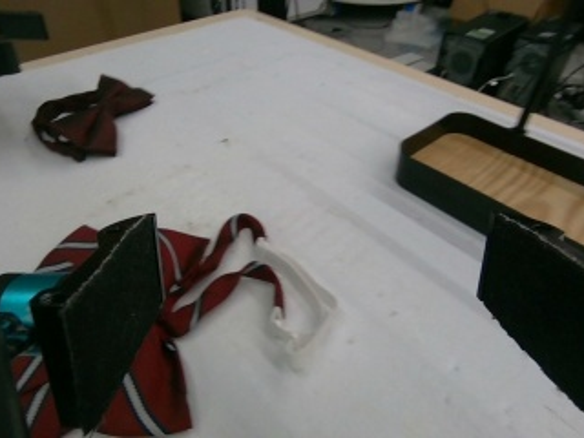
### Distance of point [334, 243] from the lens? A rough figure will do.
About 276 millimeters

### Distance of point [281, 72] from the lens? A rough figure will do.
About 487 millimeters

### Distance of point [427, 33] from the lens? A rough figure will do.
About 2286 millimeters

### Distance of point [404, 218] from the lens? A rough figure will do.
About 296 millimeters

### Distance of point [320, 287] from the lens? A rough figure will do.
About 249 millimeters

### Distance of point [479, 205] from the lens? A rough figure will do.
About 275 millimeters

### What's the depth to point [464, 320]? A rough figure will do.
About 233 millimeters

